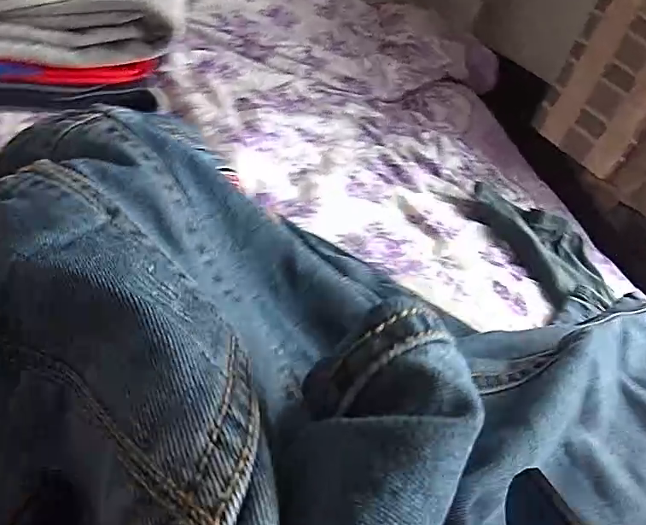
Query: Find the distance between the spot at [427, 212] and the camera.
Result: About 0.49 metres.
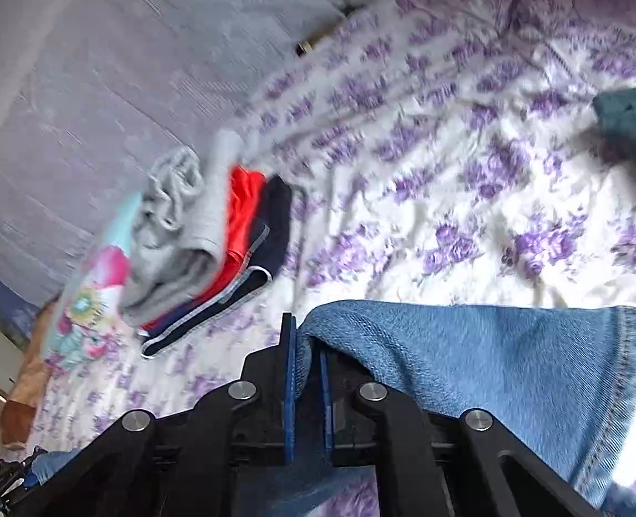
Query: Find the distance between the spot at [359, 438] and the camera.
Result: About 0.07 metres.
